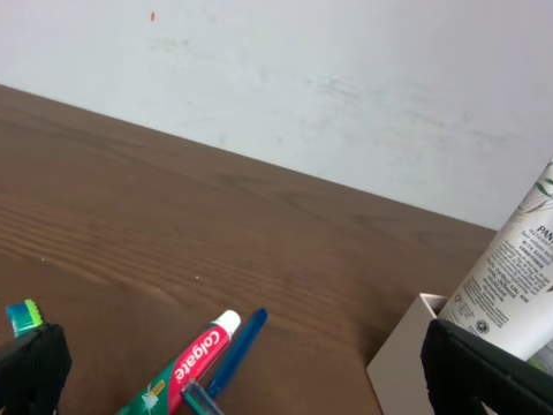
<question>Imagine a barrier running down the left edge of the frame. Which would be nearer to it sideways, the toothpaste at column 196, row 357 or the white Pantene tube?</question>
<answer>The toothpaste.</answer>
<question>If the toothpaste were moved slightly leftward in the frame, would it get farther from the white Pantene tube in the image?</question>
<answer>Yes.</answer>
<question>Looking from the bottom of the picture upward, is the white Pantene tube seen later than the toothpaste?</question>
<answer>Yes.</answer>
